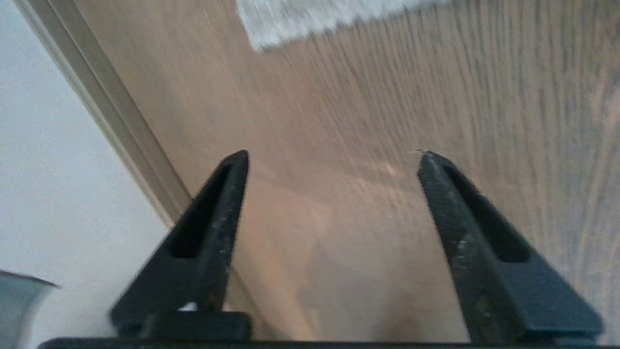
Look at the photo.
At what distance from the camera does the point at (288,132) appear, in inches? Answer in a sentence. The camera is separated from the point at (288,132) by 12.7 in.
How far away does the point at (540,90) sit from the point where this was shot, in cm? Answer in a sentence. Relative to the camera, the point at (540,90) sits at a depth of 15.7 cm.
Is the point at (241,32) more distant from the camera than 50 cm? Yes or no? no
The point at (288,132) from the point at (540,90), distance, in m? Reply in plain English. Straight-line distance, the point at (288,132) to the point at (540,90): 0.216 m.
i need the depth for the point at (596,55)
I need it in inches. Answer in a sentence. The camera is separated from the point at (596,55) by 5.3 in.
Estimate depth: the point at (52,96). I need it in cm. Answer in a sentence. Seen from the camera, the point at (52,96) lies at a depth of 49.5 cm.
